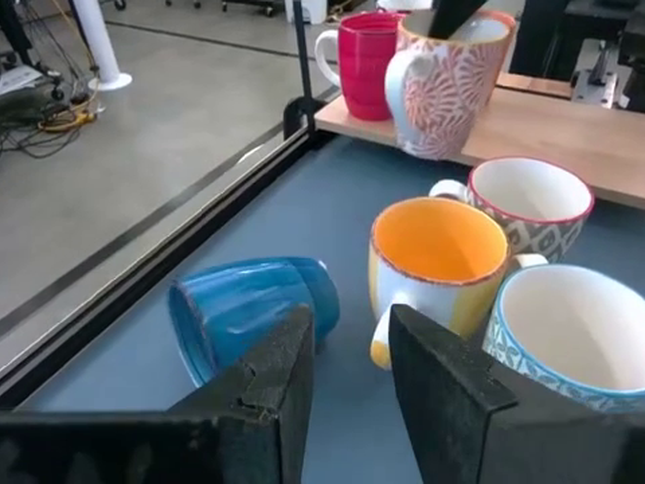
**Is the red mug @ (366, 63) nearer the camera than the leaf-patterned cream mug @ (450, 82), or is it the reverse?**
the leaf-patterned cream mug

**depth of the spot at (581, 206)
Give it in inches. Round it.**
12 inches

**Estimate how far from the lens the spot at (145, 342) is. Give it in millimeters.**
342 millimeters

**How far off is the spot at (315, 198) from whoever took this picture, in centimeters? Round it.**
49 centimeters

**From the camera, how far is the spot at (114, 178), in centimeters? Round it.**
224 centimeters

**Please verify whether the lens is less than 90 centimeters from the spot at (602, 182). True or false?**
true

